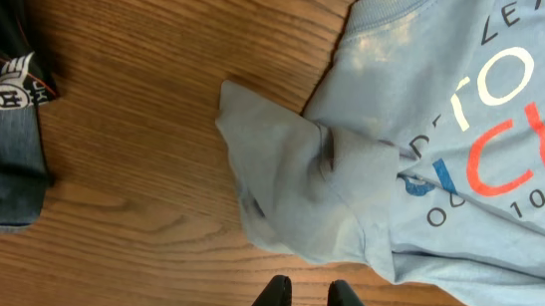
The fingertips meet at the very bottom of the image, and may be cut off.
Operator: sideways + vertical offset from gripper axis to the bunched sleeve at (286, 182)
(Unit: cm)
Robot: Left by 1.6 cm and down by 2.5 cm
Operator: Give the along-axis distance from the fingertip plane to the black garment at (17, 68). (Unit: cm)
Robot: 10.2 cm
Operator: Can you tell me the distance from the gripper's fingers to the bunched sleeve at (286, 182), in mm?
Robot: 124 mm
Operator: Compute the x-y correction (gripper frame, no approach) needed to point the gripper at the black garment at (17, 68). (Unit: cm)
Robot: Left by 15.1 cm and up by 5.0 cm
